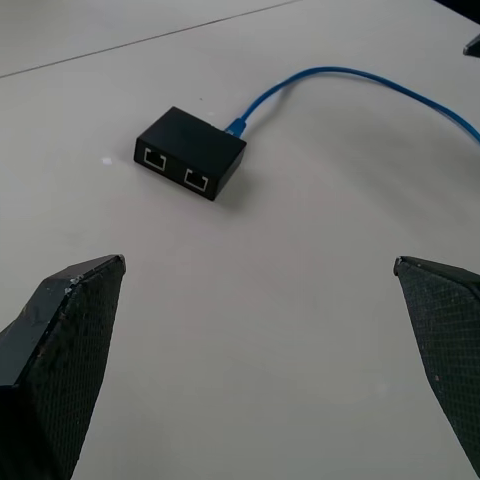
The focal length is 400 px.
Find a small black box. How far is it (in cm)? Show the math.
Location: (181, 147)
Opposite edges: (147, 129), (232, 173)
Size in pixels = √((232 - 147)² + (173 - 129)²) = 96 px
Actual size ≈ 5.6 cm
Depth = focal length × actual size / size in pixels = 400 × 5.6 / 96 = 23.3 cm
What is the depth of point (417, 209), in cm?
26.9
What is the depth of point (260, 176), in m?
0.25
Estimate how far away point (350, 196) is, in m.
0.26
